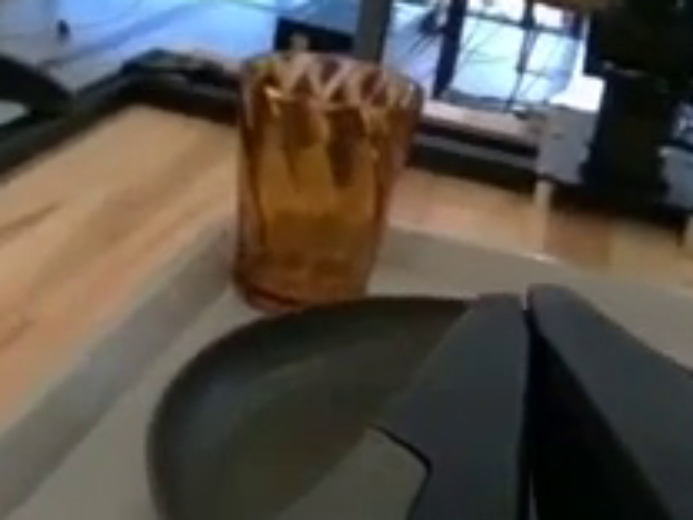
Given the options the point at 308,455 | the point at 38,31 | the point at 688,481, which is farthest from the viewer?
the point at 38,31

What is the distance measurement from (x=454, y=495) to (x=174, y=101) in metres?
0.752

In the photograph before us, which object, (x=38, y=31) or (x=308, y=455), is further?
(x=38, y=31)

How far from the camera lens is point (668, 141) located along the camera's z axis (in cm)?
74.8

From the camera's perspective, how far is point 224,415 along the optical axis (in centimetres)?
42.2

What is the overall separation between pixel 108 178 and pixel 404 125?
0.223 meters

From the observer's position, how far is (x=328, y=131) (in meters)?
0.493

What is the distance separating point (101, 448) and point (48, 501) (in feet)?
0.116

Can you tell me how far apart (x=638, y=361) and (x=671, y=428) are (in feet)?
0.043

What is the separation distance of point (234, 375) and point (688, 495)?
14.86 inches

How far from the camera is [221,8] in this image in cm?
416.4

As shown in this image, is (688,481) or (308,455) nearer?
(688,481)

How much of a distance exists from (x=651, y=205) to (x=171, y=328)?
0.371 m

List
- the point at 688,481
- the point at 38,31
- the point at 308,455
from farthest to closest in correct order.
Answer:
the point at 38,31
the point at 308,455
the point at 688,481

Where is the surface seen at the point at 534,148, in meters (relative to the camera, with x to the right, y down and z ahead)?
(0.141, -0.084, 0.793)

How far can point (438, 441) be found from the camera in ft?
0.239

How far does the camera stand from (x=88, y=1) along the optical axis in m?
4.157

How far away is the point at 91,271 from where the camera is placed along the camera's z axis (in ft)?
1.789

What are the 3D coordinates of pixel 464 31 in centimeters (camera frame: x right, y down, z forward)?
(31.9, -61.0, 282.7)

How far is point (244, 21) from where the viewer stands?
4.013 meters

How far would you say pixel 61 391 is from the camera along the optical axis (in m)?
0.415

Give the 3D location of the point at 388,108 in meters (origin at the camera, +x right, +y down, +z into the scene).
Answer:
(0.020, -0.072, 0.504)
